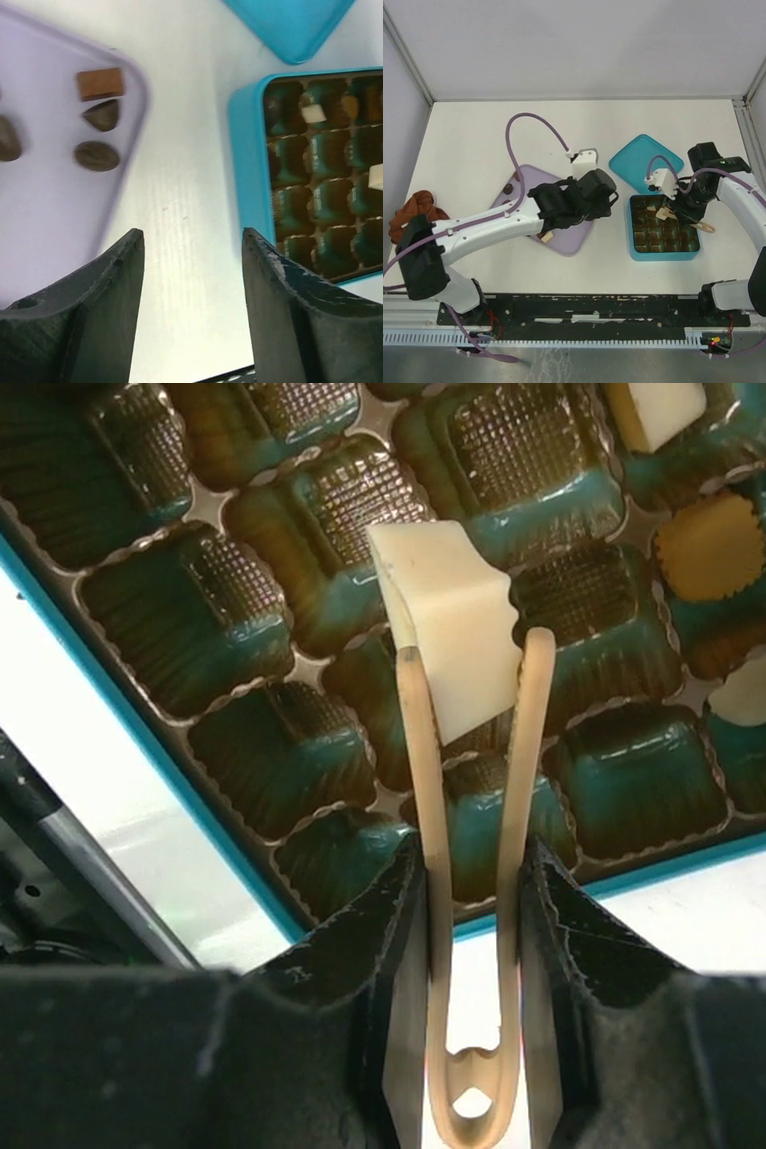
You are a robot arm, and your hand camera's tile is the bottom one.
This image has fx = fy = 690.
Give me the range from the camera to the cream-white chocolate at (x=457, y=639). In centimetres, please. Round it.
10 cm

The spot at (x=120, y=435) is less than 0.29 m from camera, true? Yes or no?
yes

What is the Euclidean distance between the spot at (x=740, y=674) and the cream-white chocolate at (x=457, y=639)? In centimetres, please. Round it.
11 cm

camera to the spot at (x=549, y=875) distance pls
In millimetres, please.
112 mm

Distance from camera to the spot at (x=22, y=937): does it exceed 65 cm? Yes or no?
no

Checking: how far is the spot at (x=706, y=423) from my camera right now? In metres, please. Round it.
0.15 m

